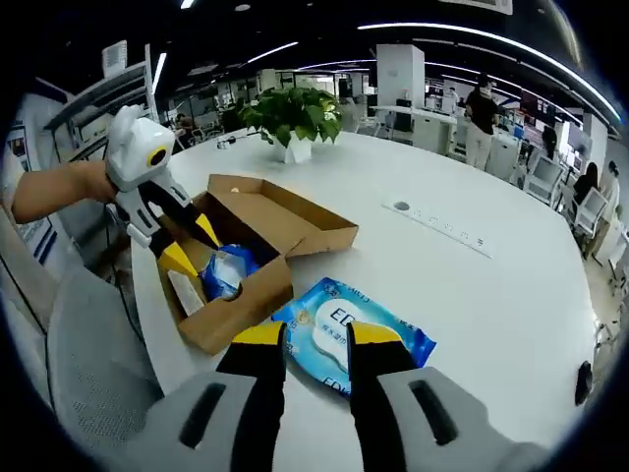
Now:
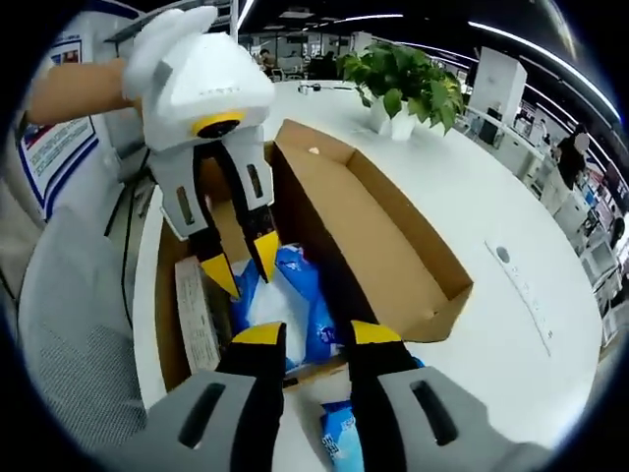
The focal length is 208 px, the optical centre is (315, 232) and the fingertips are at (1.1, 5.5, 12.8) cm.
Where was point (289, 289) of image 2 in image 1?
[236, 263]
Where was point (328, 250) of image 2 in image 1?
[254, 238]
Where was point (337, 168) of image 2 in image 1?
[254, 196]
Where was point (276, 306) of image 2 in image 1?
[230, 274]
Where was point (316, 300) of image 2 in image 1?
[250, 263]
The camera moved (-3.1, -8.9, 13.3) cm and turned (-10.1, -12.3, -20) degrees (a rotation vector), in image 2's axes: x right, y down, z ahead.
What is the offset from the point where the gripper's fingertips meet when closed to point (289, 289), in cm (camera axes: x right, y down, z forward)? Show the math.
Match in image 1: (236, 263)
Lens distortion: small
Corrected for the turn = (236, 263) rotated by (10.1, 12.3, 20) degrees = (284, 206)
Parallax in y = 206 - 289 = -83 px
Pixels from centre = 206 - 232 = -26 px
Depth = (focal length * move down - pixels from centre * move ahead) / parallax = (208 * (-8.9) - (-26) * 13.3) / (-83) = (-1851.2 - (-345.8)) / (-83) = -1505.4 / (-83) = 18.1 cm
Right of the camera: about -2.4 cm
Down from the camera: about 5.1 cm
From the fingertips = (right, down, depth) - fingertips = (-2.4, 5.1, 18.1) - (1.1, 5.5, 12.8) = (-3.5, -0.4, 5.3) cm
Between the fingers? no
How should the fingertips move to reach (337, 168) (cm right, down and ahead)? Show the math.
Match in image 1: (254, 196)
Lens distortion: small
Corrected for the turn = (254, 196) rotated by (10.1, 12.3, 20) degrees = (320, 147)
Parallax in y = 147 - 168 = -21 px
Pixels from centre = 147 - 232 = -85 px
Depth = (focal length * move down - pixels from centre * move ahead) / parallax = (208 * (-8.9) - (-85) * 13.3) / (-21) = (-1851.2 - (-1130.5)) / (-21) = -720.7 / (-21) = 34.3 cm
Right of the camera: about 3.7 cm
Down from the camera: about -11.0 cm
From the fingertips = (right, down, depth) - fingertips = (3.7, -11.0, 34.3) - (1.1, 5.5, 12.8) = (2.6, -16.5, 21.5) cm
Between the fingers? no
